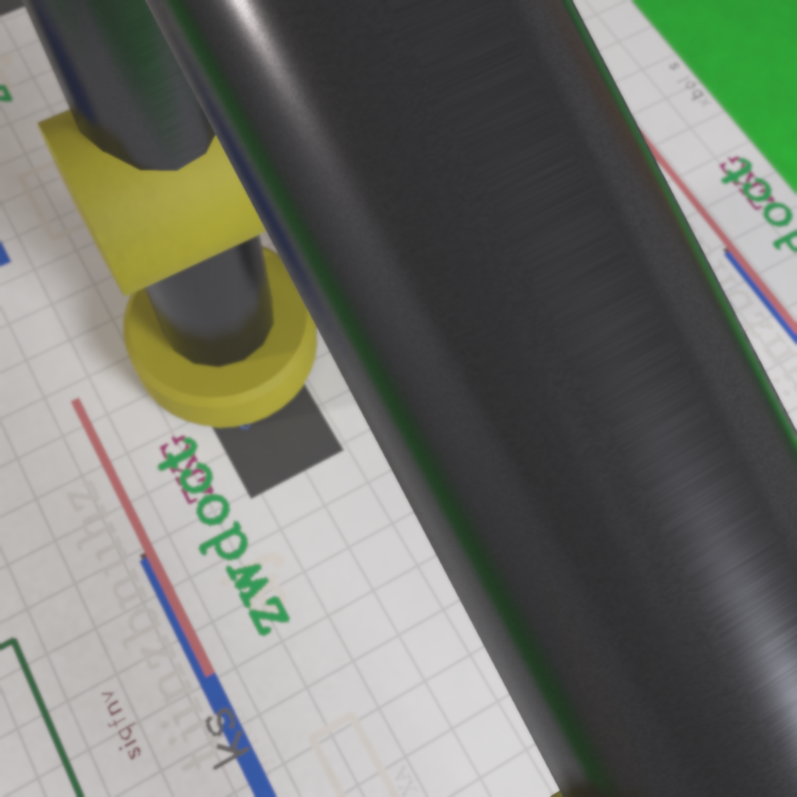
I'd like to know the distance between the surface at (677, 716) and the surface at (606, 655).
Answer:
12 millimetres.
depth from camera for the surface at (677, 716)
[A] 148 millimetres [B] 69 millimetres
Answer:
[A]
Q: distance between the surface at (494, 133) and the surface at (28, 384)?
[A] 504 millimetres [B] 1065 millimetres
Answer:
[A]
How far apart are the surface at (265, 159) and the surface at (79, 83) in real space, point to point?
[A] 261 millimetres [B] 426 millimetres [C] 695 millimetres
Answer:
[A]
